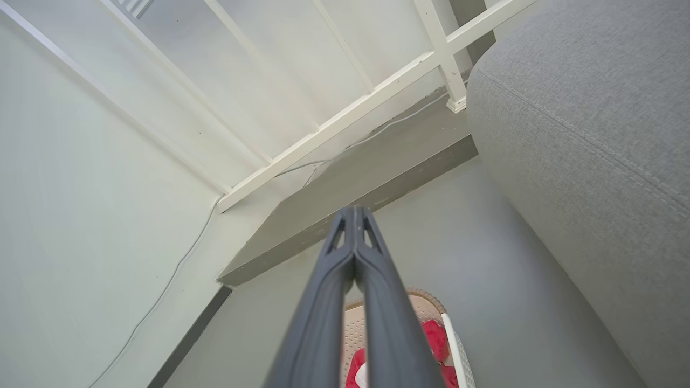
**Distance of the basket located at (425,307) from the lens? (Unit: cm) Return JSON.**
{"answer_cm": 41.7}

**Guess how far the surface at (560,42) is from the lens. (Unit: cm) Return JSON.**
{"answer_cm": 26.8}

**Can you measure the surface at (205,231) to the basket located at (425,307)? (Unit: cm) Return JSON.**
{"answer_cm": 79.7}

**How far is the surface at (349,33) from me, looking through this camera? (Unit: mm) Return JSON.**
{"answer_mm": 848}

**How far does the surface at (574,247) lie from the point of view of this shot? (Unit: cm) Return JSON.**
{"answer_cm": 25.6}

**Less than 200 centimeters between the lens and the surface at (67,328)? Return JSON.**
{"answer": true}

